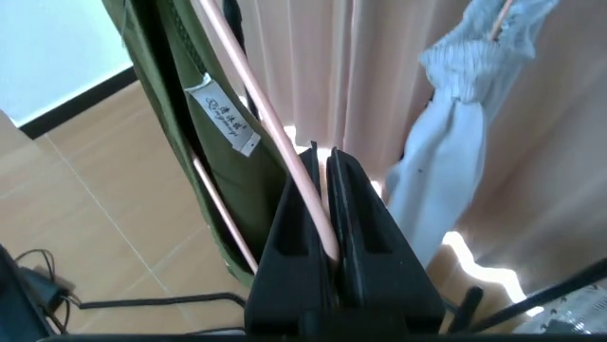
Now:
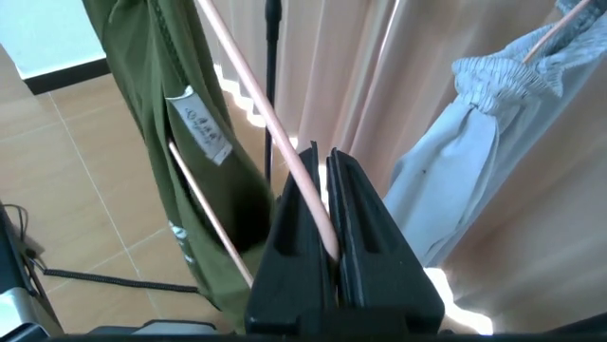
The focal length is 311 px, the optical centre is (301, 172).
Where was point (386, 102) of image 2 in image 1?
[368, 79]
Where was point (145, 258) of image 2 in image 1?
[170, 276]
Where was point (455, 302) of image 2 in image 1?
[476, 261]
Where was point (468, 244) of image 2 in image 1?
[478, 203]
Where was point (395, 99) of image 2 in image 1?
[376, 74]
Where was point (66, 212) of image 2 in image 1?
[88, 246]
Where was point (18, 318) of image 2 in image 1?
out of view
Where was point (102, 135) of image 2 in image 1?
[105, 165]
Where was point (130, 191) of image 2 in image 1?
[142, 214]
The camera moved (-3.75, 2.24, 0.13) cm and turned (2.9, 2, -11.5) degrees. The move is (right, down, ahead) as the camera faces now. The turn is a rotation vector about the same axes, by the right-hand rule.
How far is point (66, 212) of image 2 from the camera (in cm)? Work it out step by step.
Match in image 1: (88, 246)
Lens distortion: small
Without the rotation = (88, 246) rotated by (-2.9, -2, 11.5) degrees = (57, 218)
Disparity in x = 57 - 66 = -9 px, too small to triangulate
Estimated depth ≈ 120.3 cm
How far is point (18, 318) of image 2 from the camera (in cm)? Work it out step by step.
Match in image 1: out of view, so can't triangulate
Estimated depth ≈ 33.0 cm
